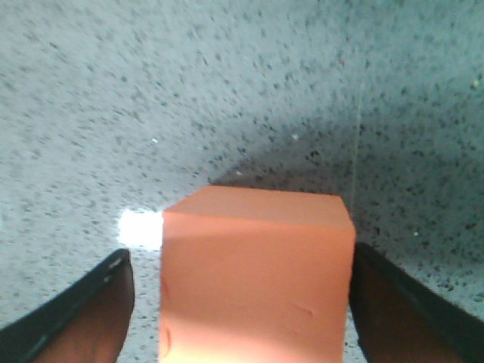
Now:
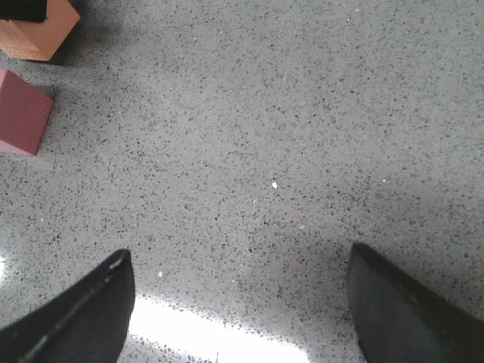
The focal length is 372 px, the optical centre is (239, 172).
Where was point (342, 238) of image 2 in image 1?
out of view
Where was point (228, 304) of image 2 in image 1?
out of view
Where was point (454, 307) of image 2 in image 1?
on the gripper
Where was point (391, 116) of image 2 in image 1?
out of view
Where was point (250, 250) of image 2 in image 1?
out of view
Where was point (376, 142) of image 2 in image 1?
out of view
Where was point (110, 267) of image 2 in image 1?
on the gripper
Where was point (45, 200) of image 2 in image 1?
out of view
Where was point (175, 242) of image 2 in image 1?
out of view
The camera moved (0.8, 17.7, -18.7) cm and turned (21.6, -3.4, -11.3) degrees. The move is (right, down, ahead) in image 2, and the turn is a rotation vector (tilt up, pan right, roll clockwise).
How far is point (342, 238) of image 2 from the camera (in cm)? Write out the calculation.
Match in image 1: out of view, so can't triangulate
Estimated depth ≈ 28.0 cm
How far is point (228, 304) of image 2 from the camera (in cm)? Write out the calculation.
Match in image 1: out of view, so can't triangulate
Estimated depth ≈ 28.3 cm
